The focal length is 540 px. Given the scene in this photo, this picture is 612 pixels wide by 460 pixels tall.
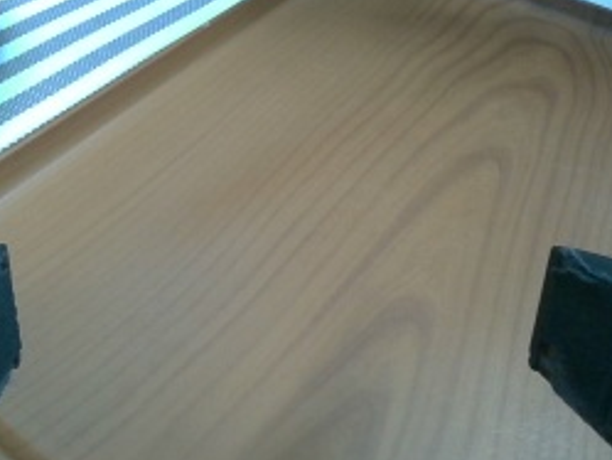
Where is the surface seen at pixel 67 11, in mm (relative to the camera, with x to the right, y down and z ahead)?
(-125, -115, 264)

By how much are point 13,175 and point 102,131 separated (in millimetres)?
41

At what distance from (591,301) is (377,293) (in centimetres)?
10.1

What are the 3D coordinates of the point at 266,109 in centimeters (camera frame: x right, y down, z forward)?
(-1.8, -5.3, 23.5)

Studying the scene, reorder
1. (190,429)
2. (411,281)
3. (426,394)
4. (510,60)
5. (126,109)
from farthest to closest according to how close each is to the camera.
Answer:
(510,60) > (126,109) > (411,281) > (426,394) > (190,429)

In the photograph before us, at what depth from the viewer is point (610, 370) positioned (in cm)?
8.2

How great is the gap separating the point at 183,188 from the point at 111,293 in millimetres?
52

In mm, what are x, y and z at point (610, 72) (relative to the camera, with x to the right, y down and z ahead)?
(163, -86, 316)

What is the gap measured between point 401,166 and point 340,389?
0.346ft

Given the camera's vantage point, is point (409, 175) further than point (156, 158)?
Yes

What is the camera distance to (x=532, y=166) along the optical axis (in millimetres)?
246

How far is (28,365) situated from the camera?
14.0cm

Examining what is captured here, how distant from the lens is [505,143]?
0.25 metres

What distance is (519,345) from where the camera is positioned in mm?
182

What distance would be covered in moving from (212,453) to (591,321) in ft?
0.31

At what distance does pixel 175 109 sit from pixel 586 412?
185 millimetres

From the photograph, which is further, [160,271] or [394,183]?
[394,183]

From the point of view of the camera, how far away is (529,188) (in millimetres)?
236

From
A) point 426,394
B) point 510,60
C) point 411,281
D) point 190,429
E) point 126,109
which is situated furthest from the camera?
point 510,60

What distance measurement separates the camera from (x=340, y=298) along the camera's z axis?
0.584 feet

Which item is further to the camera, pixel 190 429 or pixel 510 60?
pixel 510 60

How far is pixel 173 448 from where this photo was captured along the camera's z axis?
5.33 inches

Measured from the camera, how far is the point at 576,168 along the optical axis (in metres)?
0.25
